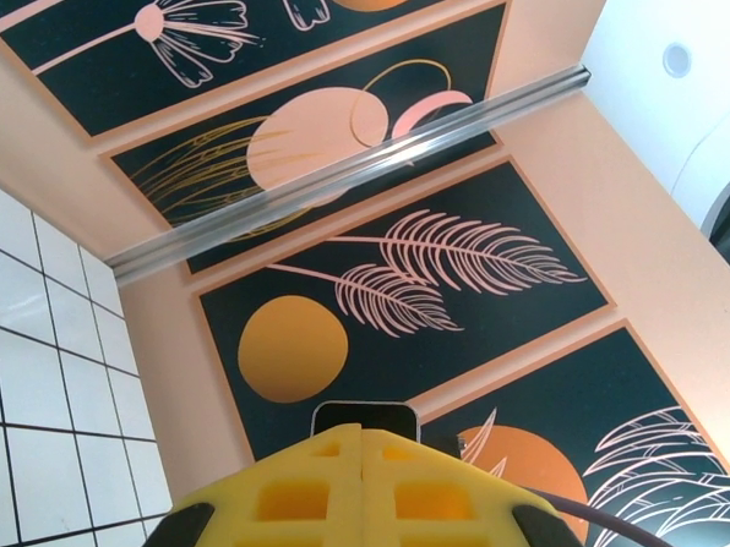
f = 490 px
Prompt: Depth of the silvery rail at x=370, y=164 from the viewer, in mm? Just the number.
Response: 886

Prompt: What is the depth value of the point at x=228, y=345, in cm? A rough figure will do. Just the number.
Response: 79

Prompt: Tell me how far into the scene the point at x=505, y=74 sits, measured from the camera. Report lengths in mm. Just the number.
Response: 861

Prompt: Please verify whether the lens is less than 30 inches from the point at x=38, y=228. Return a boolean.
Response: True

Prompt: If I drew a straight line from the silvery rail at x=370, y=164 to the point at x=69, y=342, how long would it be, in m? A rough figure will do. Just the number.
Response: 0.56

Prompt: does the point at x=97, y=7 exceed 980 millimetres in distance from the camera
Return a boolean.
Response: False

